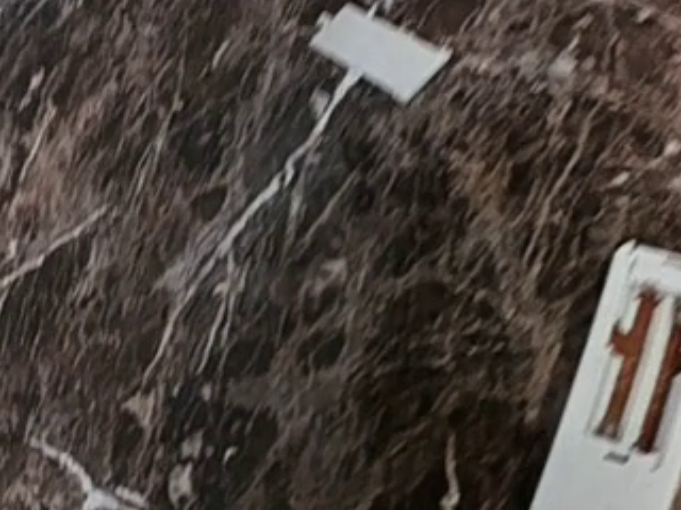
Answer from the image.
The depth of pixel column 505, row 423 is 0.21 metres.
The distance from pixel column 579, row 181 to pixel column 460, row 130 is 0.05 metres.
distance from pixel column 335, row 436 to pixel column 384, row 419 is roughly 0.02 metres
The picture puts pixel column 618, row 54 at a depth of 0.25 metres.
